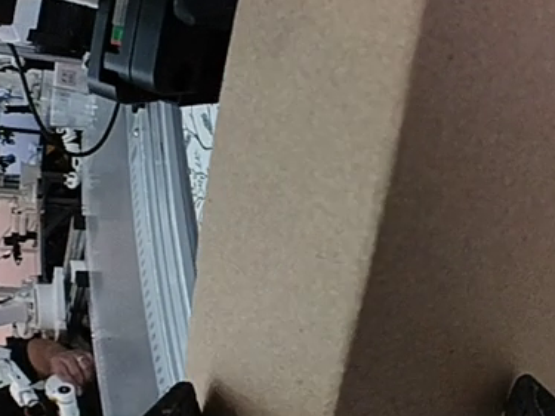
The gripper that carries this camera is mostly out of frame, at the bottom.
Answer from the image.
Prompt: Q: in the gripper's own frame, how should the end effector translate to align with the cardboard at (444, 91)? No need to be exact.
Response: Right: 1 cm, up: 7 cm.

